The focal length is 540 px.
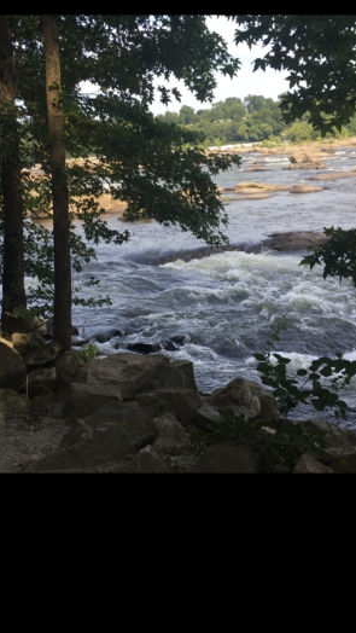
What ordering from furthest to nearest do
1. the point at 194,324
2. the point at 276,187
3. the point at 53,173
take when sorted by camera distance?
the point at 276,187 → the point at 194,324 → the point at 53,173

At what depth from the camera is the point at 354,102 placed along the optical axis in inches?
145

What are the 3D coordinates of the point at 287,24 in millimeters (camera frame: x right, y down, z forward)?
(745, -1956, 3435)

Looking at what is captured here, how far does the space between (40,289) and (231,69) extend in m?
3.60

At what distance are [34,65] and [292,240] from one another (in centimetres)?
963

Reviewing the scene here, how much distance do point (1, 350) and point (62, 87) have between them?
290 centimetres

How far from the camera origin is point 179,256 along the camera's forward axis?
1433cm

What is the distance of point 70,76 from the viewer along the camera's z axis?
20.7 ft

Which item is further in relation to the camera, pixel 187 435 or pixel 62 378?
pixel 62 378

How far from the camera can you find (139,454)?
132 inches

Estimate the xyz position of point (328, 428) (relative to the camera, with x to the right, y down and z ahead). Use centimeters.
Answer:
(139, 102, 520)

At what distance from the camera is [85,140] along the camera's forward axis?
6.02 m

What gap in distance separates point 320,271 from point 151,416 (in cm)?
910

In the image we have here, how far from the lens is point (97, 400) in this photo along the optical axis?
4.85m

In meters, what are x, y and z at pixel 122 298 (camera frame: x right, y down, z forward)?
(-1.15, -0.36, 11.20)

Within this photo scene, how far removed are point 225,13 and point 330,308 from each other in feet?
27.6

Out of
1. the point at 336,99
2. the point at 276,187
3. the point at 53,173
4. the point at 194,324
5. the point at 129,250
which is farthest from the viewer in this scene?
the point at 276,187

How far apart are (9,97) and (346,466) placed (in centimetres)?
519

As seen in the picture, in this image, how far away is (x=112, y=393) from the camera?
4.96m

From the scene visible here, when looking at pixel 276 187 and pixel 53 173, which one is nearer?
pixel 53 173

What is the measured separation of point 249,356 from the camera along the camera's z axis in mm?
8500

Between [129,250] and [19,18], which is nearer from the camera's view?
[19,18]

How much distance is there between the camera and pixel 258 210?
19117 millimetres
